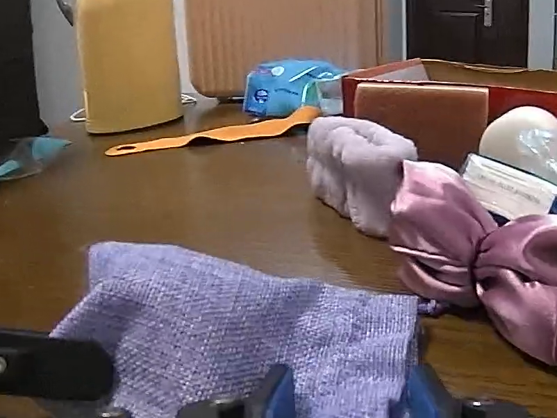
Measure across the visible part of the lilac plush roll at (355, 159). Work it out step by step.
True size ≈ 5.9 cm
Edges: (336, 210), (371, 121)
Size in pixels = √((371 - 336)² + (210 - 121)²) = 96 px
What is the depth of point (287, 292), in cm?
16.5
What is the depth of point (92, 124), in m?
0.61
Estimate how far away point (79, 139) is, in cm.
59.9
